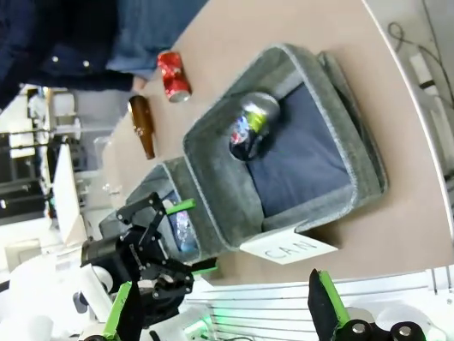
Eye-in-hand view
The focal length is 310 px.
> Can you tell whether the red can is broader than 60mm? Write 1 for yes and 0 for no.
0
